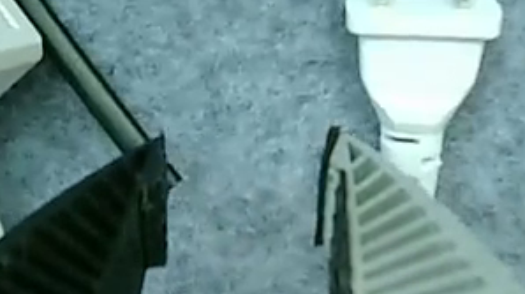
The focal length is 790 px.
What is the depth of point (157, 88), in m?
0.145
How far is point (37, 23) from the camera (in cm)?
14.0
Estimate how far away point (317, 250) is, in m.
0.152
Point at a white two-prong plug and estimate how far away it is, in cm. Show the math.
Location: (425, 37)
Endpoints: (346, 11), (480, 65)
Apparent span = sqrt((480 - 346)^2 + (65 - 11)^2) = 144 px
Actual span: about 2.3 cm
Distance from the camera = focal length * actual span / apparent span = 790 * 2.3 / 144 = 12.6 cm
